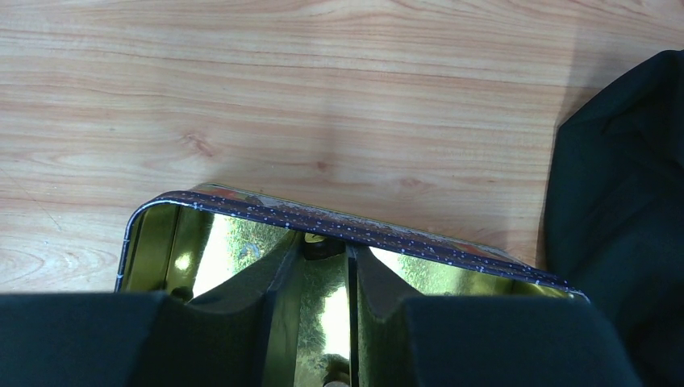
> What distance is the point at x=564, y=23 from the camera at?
approximately 0.172 meters
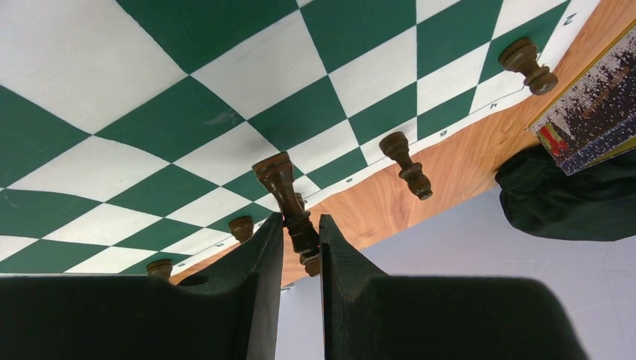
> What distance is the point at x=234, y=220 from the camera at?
approximately 0.217 meters
